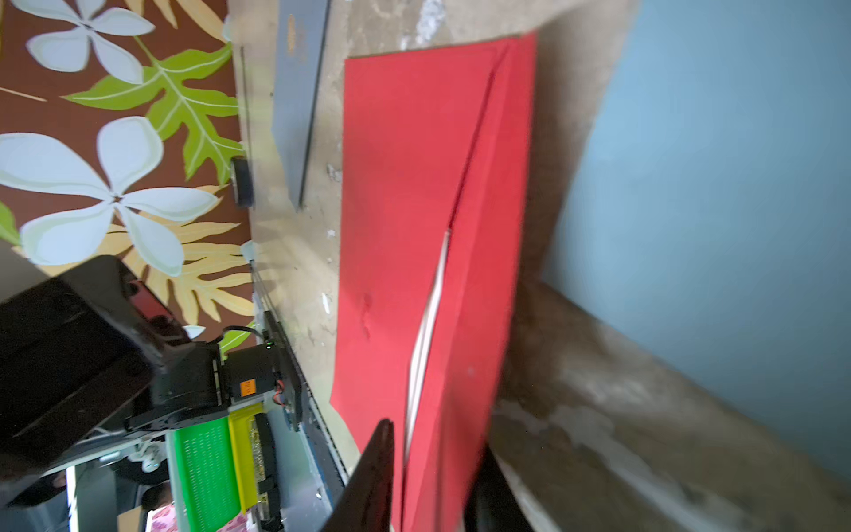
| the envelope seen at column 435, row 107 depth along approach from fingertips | 4.7cm. |
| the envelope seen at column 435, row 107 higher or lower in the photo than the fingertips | Higher. |
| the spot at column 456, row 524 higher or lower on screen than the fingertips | Lower. |
